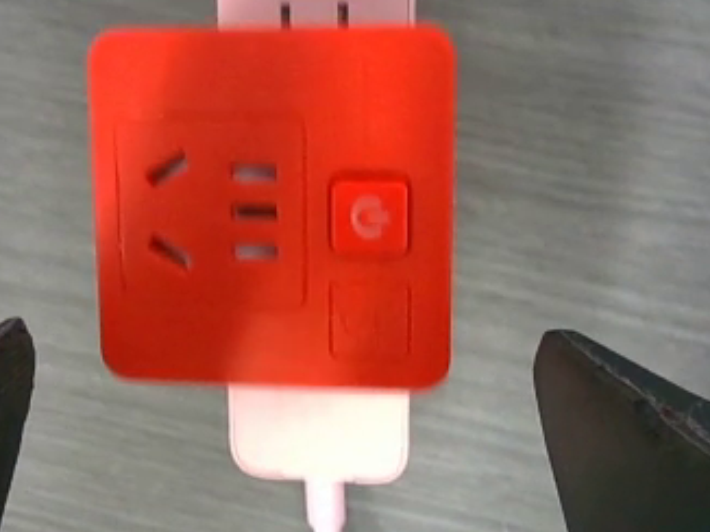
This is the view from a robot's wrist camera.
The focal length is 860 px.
Using depth, how far is the spot at pixel <303, 158> from the spot at pixel <584, 264> (mm)? Roughly is fine.
111

Using depth, how far is the spot at pixel <676, 83> from the spot at pixel <412, 232> (mm)? Roughly is fine.
109

Using depth, how far is the spot at pixel <412, 328> from the spot at pixel <312, 184> (mm)? Roughly is fine.
28

From the camera's viewpoint, is the spot at pixel <676, 83> closer in than the spot at pixel <412, 232>?
no

